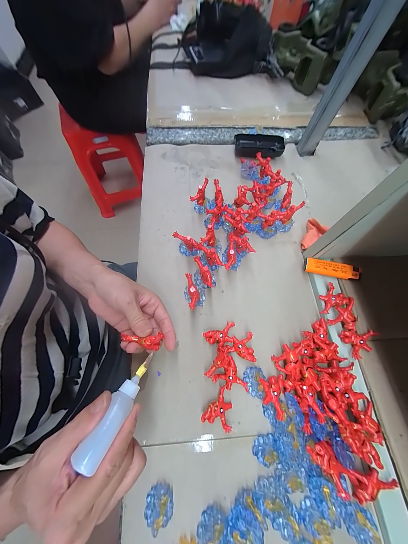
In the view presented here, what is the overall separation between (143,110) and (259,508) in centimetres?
100.2

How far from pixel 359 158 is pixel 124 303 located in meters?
0.582

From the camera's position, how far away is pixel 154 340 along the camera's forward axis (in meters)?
0.209

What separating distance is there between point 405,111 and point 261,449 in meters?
0.735

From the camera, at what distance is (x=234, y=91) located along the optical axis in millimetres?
494

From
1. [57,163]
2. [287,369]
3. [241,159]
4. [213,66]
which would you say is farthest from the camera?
[57,163]

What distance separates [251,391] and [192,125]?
1.807 ft

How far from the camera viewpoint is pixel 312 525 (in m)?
0.206

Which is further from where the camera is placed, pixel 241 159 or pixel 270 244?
pixel 241 159

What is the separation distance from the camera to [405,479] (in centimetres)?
21.2

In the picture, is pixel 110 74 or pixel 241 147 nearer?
pixel 241 147

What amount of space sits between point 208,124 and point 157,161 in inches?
6.39

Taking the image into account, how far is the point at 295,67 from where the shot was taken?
0.473m

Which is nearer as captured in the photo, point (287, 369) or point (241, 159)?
point (287, 369)

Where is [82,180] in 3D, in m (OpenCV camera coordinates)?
(-1.276, -0.958, 1.950)

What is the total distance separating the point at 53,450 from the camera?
0.481 ft

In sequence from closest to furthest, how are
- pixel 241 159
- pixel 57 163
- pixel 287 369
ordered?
pixel 287 369 → pixel 241 159 → pixel 57 163

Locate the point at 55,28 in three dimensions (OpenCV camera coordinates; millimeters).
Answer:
(-441, -721, 551)

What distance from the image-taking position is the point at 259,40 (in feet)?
1.500

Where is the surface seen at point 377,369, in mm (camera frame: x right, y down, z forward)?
(237, 134, 255)

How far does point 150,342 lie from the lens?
0.209m

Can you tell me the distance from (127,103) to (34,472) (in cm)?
93.2

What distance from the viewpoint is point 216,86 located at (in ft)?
1.670
